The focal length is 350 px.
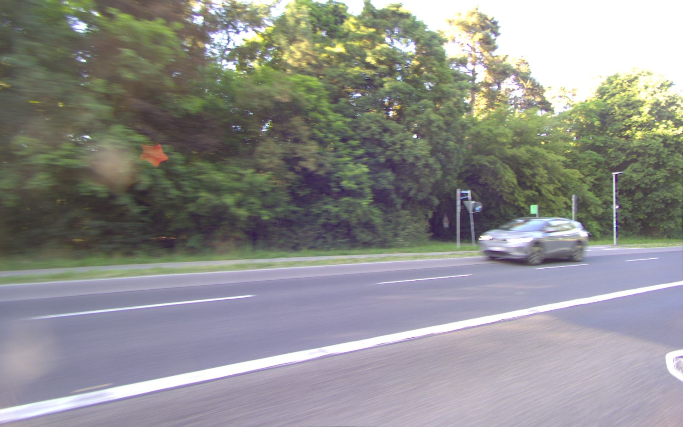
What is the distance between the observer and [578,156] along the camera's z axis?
31546mm

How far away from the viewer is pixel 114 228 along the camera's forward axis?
12334mm

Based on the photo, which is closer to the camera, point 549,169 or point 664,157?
point 549,169

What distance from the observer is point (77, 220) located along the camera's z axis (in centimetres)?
1222

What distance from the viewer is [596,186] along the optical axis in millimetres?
32303

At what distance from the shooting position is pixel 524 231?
12538 millimetres

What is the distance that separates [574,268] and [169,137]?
14.6 m

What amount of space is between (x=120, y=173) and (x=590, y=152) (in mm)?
35756

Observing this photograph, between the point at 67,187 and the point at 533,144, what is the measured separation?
2877 cm

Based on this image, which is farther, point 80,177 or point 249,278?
point 80,177

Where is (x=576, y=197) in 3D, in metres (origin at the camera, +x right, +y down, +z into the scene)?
(19.59, -1.49, 29.52)

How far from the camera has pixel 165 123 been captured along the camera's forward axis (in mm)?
14489

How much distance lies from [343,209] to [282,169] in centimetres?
344

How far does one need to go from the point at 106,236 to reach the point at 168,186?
283 centimetres

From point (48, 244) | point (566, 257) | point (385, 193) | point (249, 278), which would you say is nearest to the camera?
point (249, 278)

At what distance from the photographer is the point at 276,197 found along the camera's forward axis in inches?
624

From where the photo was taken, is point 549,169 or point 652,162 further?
point 652,162

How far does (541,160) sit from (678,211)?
20149 mm

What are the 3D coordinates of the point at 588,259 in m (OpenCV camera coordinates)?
(8.93, 1.52, 12.78)

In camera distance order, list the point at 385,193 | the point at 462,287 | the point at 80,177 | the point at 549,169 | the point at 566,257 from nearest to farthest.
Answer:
the point at 462,287 → the point at 80,177 → the point at 566,257 → the point at 385,193 → the point at 549,169

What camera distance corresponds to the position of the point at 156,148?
13043 mm

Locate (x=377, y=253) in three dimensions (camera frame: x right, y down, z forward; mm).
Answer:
(1354, 1423, 13967)

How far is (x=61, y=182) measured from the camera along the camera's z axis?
11.3 m
